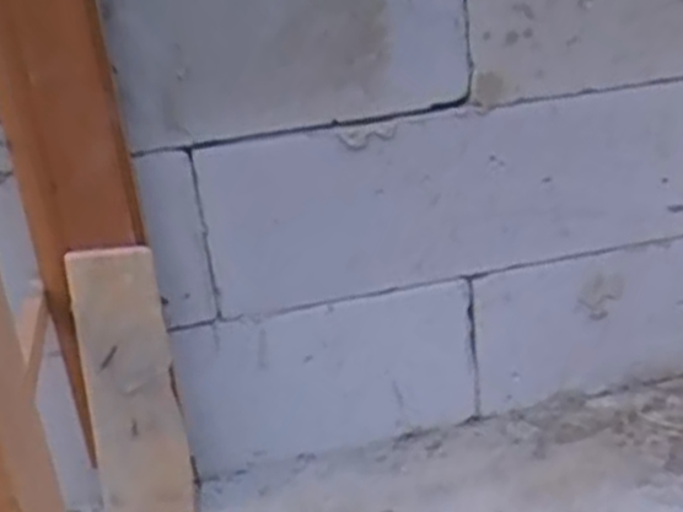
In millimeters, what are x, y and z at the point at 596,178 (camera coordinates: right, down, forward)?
(313, -95, 1138)

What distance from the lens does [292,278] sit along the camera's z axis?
1.085 metres

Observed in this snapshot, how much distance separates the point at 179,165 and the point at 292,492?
410 mm

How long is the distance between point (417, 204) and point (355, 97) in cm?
14.7

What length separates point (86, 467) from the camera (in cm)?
105.9

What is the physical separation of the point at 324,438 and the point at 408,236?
0.927 feet

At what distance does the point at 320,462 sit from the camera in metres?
1.171

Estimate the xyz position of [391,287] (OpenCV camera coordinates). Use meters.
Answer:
(0.060, 0.038, 1.115)

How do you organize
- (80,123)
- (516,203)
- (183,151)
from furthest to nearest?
(516,203) > (183,151) > (80,123)

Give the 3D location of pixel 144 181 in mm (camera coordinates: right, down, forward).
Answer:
(-205, -78, 996)

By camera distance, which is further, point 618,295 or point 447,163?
point 618,295

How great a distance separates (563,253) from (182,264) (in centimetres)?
47.0

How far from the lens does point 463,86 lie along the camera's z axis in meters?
1.035

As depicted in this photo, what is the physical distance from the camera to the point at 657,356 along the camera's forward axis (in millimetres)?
1259

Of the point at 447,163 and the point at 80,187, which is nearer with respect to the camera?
the point at 80,187

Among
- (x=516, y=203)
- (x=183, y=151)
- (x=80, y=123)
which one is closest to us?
(x=80, y=123)

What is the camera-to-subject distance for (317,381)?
1.144 metres

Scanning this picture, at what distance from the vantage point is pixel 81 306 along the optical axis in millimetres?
976

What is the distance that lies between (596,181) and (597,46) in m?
0.170

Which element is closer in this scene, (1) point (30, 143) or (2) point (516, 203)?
(1) point (30, 143)

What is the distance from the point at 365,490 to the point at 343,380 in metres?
0.136

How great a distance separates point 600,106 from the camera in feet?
3.580

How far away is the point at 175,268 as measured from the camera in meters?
1.054
